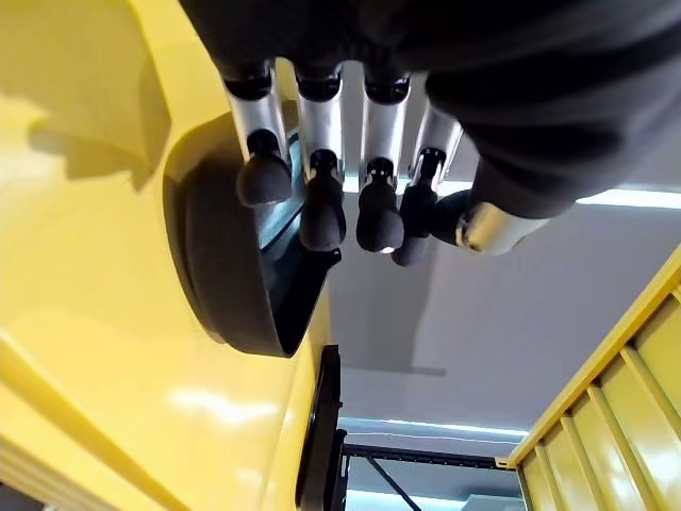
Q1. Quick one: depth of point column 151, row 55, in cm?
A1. 12.9 cm

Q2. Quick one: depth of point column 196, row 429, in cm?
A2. 19.9 cm

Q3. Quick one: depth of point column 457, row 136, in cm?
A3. 11.5 cm

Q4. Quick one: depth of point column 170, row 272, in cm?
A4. 15.7 cm

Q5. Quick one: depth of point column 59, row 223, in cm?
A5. 9.9 cm

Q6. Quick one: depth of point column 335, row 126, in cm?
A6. 11.9 cm

